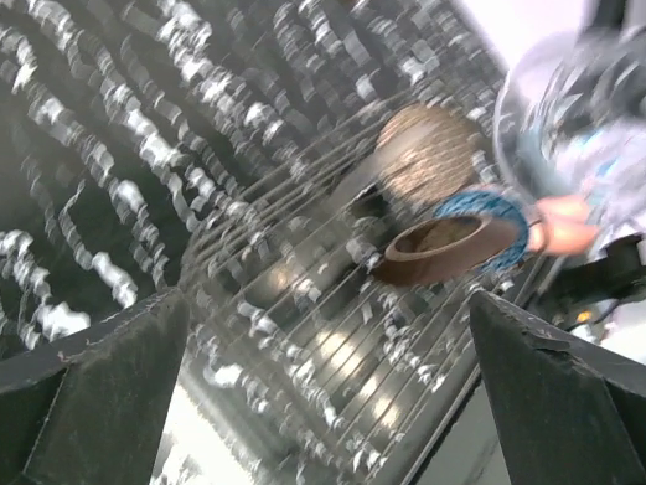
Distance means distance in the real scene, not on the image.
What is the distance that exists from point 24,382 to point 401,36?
0.798 meters

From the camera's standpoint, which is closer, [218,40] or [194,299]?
[194,299]

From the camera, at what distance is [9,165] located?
408 mm

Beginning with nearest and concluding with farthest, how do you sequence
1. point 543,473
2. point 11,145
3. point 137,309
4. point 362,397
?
point 543,473 → point 137,309 → point 11,145 → point 362,397

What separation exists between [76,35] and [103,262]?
9.30 inches

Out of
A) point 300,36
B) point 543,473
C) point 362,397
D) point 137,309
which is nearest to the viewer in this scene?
point 543,473

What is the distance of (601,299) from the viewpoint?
0.720 m

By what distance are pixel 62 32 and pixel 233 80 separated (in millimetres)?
175

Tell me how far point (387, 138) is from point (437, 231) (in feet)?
0.418

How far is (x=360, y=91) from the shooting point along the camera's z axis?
67.2cm

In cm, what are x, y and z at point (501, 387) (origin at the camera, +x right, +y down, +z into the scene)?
(4.6, 3.7, 12.3)

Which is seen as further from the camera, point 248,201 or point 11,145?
point 248,201

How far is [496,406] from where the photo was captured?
0.419 feet

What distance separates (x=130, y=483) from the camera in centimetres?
11.0

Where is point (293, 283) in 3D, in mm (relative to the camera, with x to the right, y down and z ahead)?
(-31, 43, 512)

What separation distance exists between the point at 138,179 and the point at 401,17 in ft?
1.789

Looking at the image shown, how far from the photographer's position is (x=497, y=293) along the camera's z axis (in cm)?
68.2

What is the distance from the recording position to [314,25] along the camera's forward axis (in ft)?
2.196

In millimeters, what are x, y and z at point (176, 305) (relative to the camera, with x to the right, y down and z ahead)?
(-42, 18, 139)

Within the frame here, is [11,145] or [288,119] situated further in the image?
[288,119]

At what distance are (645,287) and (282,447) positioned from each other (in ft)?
1.820

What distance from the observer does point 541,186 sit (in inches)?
9.43

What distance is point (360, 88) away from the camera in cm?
67.4
